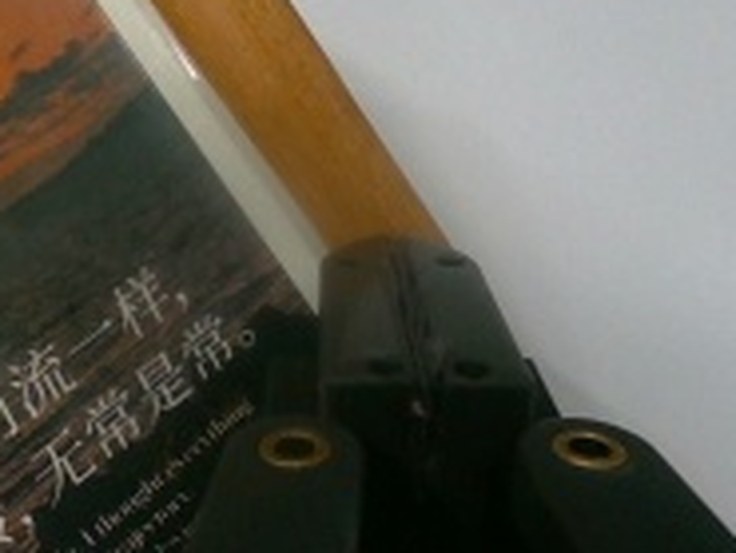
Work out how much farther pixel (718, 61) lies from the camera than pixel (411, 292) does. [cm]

8.9 cm.

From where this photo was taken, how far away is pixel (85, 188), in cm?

It's 8.9 cm away.

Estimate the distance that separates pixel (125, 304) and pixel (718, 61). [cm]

Roughly 13.8 cm in a straight line.

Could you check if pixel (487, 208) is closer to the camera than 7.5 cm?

no

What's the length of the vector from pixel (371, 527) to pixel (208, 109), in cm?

Straight line: 4.9 cm.

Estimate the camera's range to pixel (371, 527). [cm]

Looks like 7.6 cm.

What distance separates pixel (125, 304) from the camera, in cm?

8.9 cm, roughly.

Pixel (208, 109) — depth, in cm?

I'd estimate 9.6 cm.

